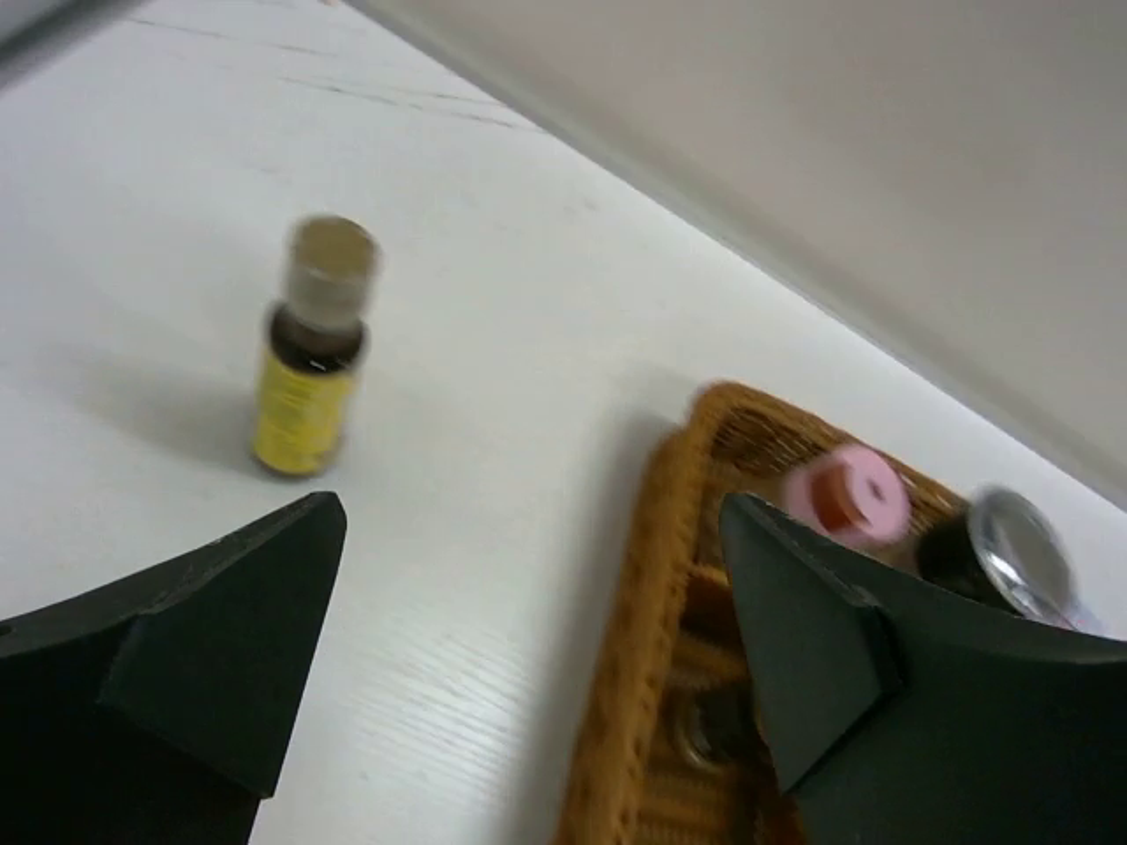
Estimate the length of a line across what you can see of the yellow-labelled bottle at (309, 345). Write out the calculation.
True size ~ 3.4 cm
Opposite edges: (266, 339), (362, 353)
Size in the image = sqrt((362 - 266)**2 + (353 - 339)**2) = 97 px
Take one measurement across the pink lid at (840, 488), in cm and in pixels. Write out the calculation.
True size ~ 4.6 cm
Opposite edges: (825, 456), (869, 546)
Size in the image = sqrt((869 - 825)**2 + (546 - 456)**2) = 100 px
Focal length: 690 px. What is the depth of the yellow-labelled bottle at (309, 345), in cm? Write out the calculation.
Depth = focal length * true size / size in the image = 690 * 3.4 / 97 = 24.2 cm
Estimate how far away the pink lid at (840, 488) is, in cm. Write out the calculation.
Depth = focal length * true size / size in the image = 690 * 4.6 / 100 = 31.7 cm
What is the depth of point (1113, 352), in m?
0.535
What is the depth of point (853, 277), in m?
0.570
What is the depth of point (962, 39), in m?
0.411
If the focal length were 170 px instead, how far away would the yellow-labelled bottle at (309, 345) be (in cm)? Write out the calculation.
Depth = focal length * true size / size in the image = 170 * 3.4 / 97 = 6.0 cm
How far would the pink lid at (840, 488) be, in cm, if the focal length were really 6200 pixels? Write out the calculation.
Depth = focal length * true size / size in the image = 6200 * 4.6 / 100 = 285.2 cm
